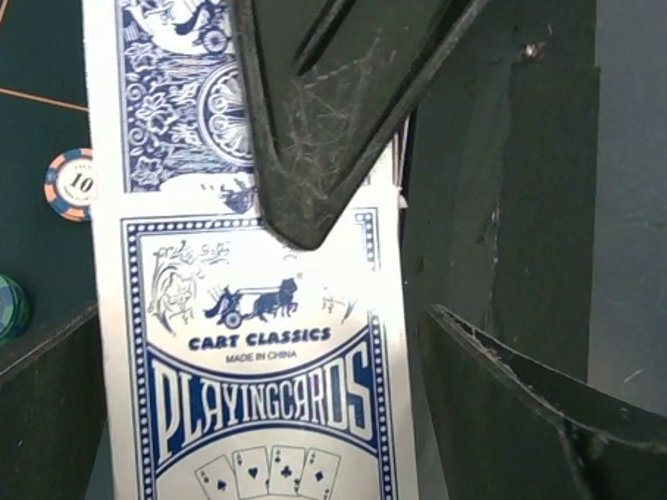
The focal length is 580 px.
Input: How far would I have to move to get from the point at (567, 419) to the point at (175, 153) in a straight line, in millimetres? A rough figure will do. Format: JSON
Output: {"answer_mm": 83}
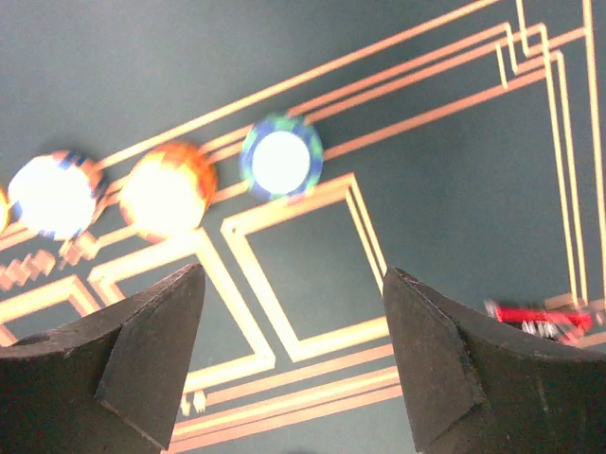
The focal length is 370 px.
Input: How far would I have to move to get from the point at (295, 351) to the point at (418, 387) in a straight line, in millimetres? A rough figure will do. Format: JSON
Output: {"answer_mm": 151}
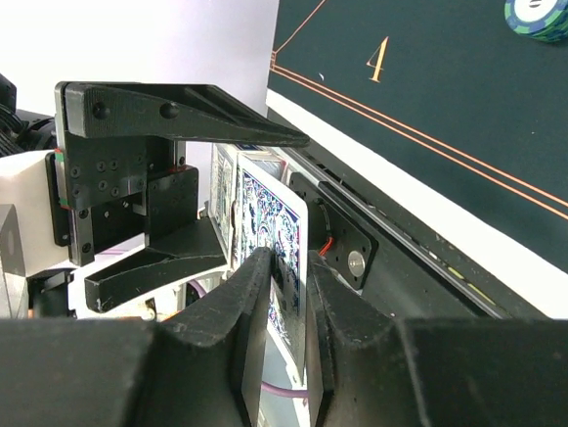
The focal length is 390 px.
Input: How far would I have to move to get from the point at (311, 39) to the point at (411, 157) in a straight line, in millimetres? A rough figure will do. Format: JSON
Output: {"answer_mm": 242}
